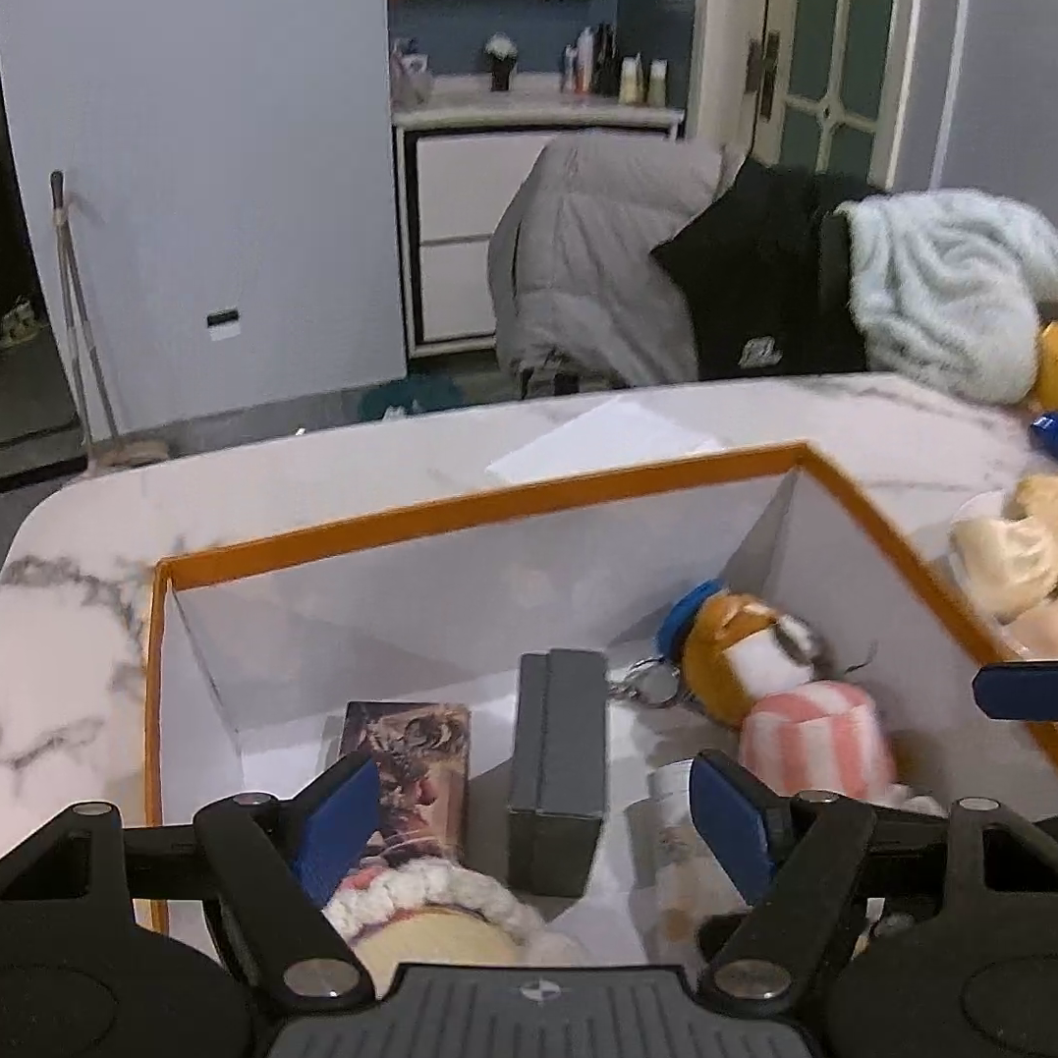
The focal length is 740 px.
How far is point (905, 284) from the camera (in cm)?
64.7
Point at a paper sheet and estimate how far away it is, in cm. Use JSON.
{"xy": [608, 438], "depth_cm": 53.6}
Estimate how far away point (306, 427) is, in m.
1.809
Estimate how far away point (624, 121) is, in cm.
166.4
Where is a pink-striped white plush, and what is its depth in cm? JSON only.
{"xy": [818, 737], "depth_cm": 23.1}
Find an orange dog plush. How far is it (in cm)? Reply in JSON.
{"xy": [736, 640], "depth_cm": 31.0}
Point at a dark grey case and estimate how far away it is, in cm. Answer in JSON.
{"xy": [557, 748], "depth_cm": 25.4}
